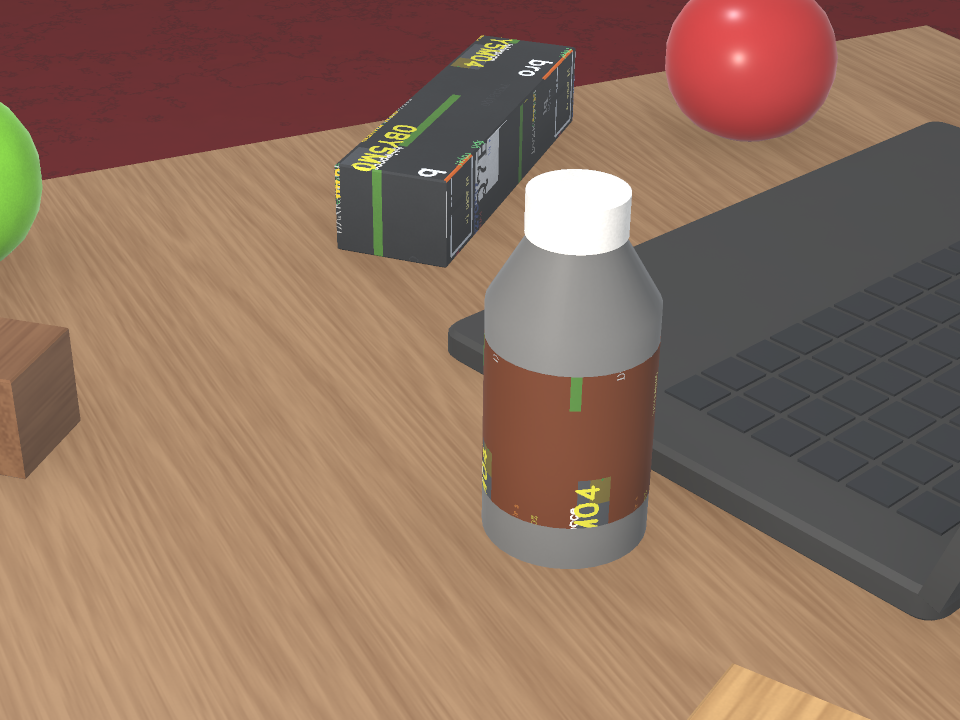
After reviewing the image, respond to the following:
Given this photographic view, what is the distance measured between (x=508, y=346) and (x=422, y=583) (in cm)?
7.8

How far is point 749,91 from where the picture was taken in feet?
2.44

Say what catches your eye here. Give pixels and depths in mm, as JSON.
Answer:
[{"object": "box", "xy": [454, 151], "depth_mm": 673}]

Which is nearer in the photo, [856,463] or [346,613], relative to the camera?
[346,613]

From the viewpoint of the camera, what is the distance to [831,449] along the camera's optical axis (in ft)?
1.73

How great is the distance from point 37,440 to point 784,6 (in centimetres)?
40.1

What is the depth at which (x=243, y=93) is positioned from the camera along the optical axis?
318.3 cm

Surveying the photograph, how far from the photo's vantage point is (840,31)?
11.645ft

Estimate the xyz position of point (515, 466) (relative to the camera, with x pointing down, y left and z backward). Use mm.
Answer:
(31, -10, -481)

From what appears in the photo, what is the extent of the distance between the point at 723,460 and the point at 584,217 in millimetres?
116

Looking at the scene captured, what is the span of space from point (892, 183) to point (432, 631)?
1.157ft

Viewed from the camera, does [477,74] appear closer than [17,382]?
No

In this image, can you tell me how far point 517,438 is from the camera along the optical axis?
1.560 feet

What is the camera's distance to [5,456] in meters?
0.53

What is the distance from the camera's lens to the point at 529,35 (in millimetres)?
3503

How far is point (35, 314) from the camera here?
0.63 meters

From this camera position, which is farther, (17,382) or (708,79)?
(708,79)

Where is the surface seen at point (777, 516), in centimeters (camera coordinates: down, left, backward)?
(4.8, -9.1, -50.0)
